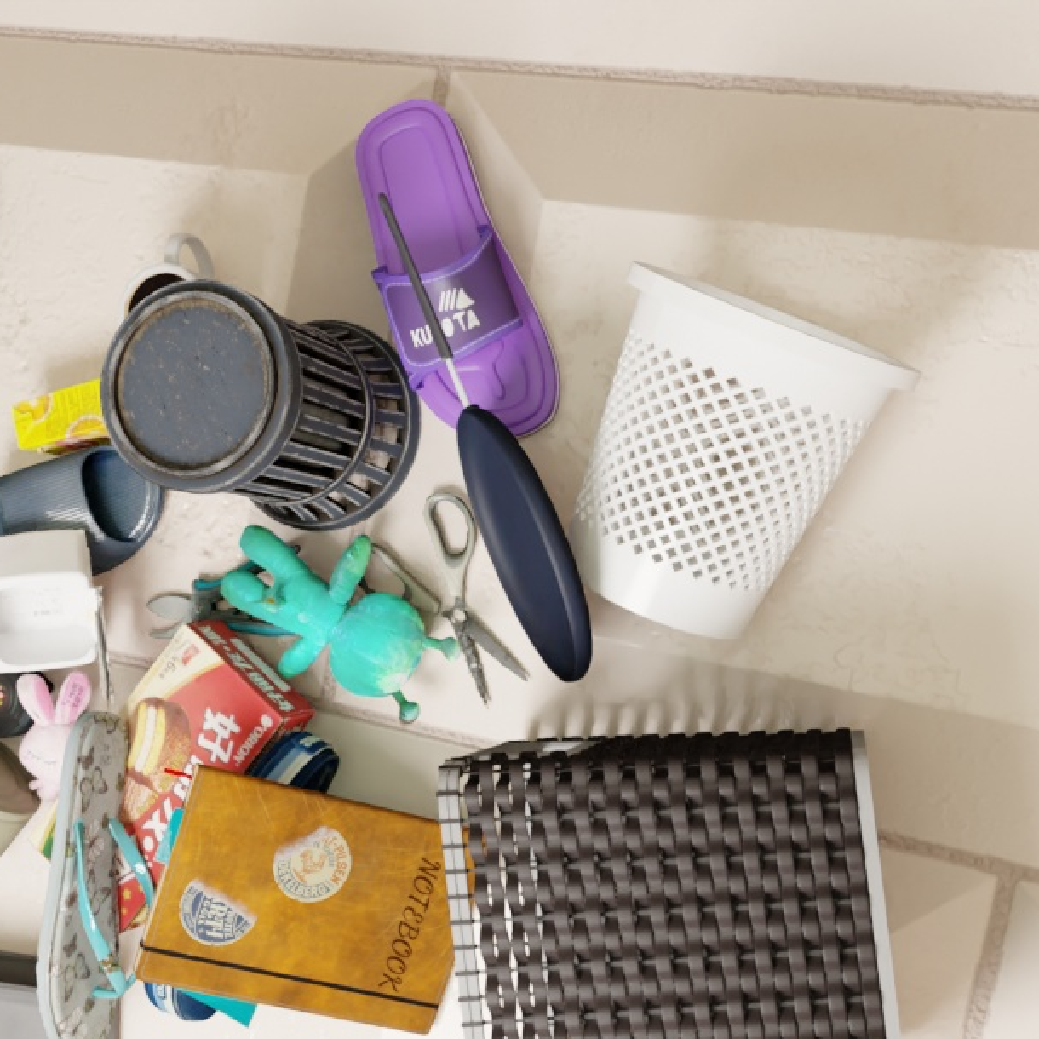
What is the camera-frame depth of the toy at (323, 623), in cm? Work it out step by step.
Edge pixels: (228, 572), (455, 655)
Physical size across the line of sight ≈ 18.0 cm
Size in pixels = √((455 - 228)² + (655 - 572)²) = 242 px
Focal length ≈ 1560 px
Depth = focal length × physical size / size in pixels = 1560 × 18.0 / 242 = 116.0 cm
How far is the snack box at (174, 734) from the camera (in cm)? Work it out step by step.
Edge pixels: (310, 704), (119, 928)
Physical size across the line of sight ≈ 23.2 cm
Size in pixels = √((310 - 119)² + (928 - 704)²) = 294 px
Depth = focal length × physical size / size in pixels = 1560 × 23.2 / 294 = 123.1 cm
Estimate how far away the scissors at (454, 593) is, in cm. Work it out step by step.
Edge pixels: (379, 540), (492, 702)
Physical size across the line of sight ≈ 14.8 cm
Size in pixels = √((492 - 379)² + (702 - 540)²) = 198 px
Depth = focal length × physical size / size in pixels = 1560 × 14.8 / 198 = 116.6 cm
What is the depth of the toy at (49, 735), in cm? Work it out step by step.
Edge pixels: (42, 676), (42, 801)
Physical size across the line of sight ≈ 10.2 cm
Size in pixels = 801 - 676 = 125 px
Depth = focal length × physical size / size in pixels = 1560 × 10.2 / 125 = 127.3 cm
